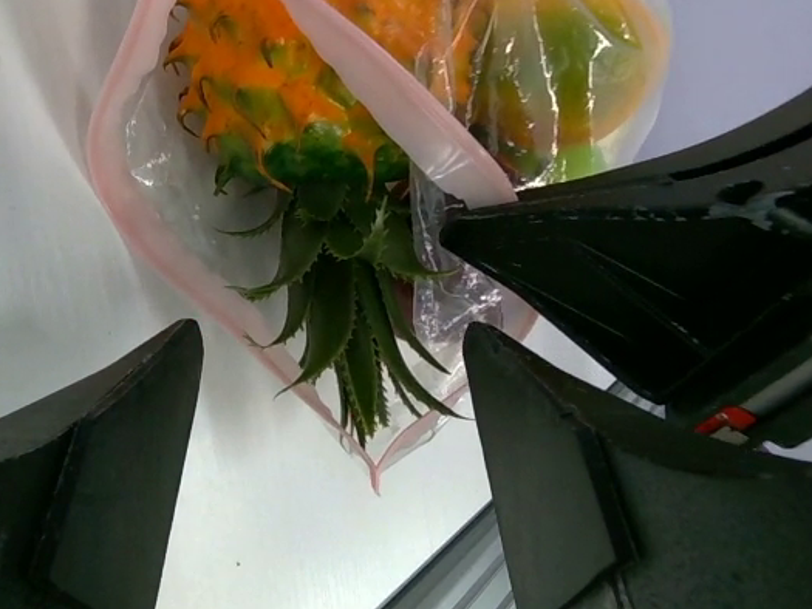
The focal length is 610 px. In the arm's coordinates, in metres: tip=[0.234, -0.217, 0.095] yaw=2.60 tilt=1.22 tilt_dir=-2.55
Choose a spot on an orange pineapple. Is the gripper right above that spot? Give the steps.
Orange pineapple: at (265, 56)
Spot straight below the gripper: (142, 341)
Gap right in the picture ≈ -0.005 m (as if seen from straight overhead; perspective puts the point's pixel right of the landing spot)
Gap up in the picture ≈ 0.081 m
Picture right, in the arm's axes = (cos(yaw), sin(yaw)) = (cos(2.60), sin(2.60)) = (-0.857, 0.516)
Picture up, in the arm's axes = (-sin(yaw), cos(yaw)) = (-0.516, -0.857)
Move = gap right * picture right + gap up * picture up = -0.005 * (-0.857, 0.516) + 0.081 * (-0.516, -0.857) = (-0.038, -0.072) m
New position = tip + move = (0.234, -0.217) + (-0.038, -0.072) = (0.196, -0.289) m
Length of the move = sqrt((-0.038)^2 + (-0.072)^2) = 0.081 m
Lined up (within 0.02 m)? 0.081 >= 0.02, so no
